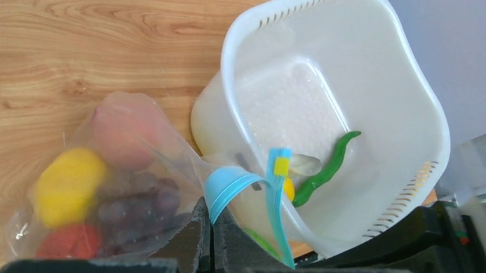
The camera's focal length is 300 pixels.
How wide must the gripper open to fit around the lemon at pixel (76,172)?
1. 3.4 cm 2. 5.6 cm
2. 5.6 cm
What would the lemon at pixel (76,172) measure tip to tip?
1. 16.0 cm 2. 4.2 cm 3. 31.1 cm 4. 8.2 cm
4. 8.2 cm
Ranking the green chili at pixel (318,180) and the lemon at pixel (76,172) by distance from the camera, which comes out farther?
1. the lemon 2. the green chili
2. the green chili
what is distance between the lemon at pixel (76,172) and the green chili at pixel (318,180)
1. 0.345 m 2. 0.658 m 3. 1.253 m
1. 0.345 m
